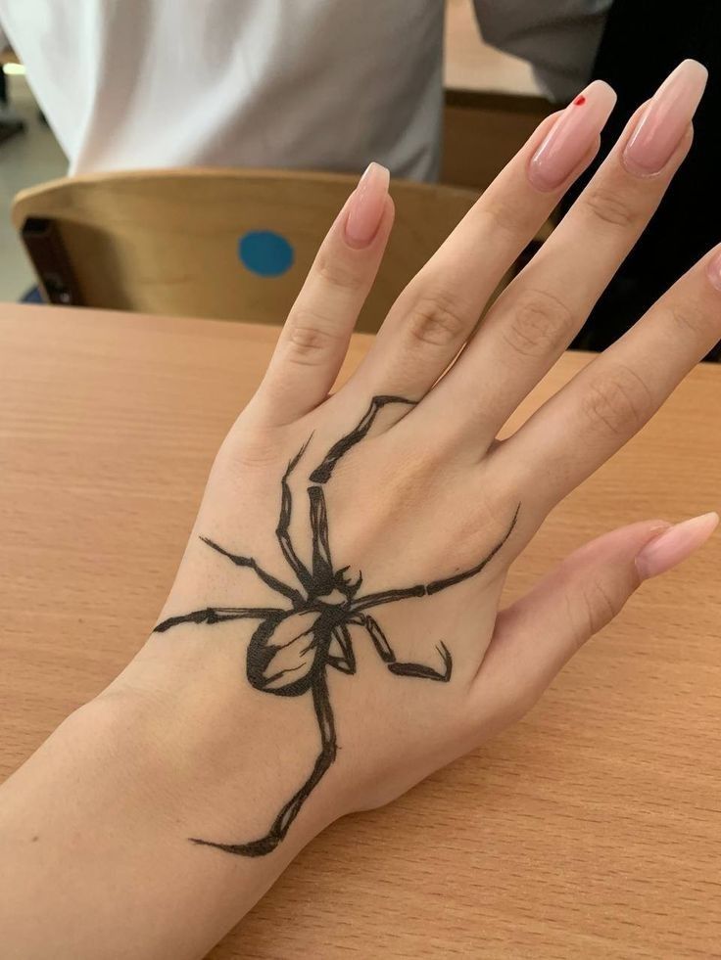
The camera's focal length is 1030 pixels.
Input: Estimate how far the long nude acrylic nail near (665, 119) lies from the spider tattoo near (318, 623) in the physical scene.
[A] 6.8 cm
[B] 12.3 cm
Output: B
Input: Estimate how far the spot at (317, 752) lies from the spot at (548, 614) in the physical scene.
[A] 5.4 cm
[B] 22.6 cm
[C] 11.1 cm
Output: A
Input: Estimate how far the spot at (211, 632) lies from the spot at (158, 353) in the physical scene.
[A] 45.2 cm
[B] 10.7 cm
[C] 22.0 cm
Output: B
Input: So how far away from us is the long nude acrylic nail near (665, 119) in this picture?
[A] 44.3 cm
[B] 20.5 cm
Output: B
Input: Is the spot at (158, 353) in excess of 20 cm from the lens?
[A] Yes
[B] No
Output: A
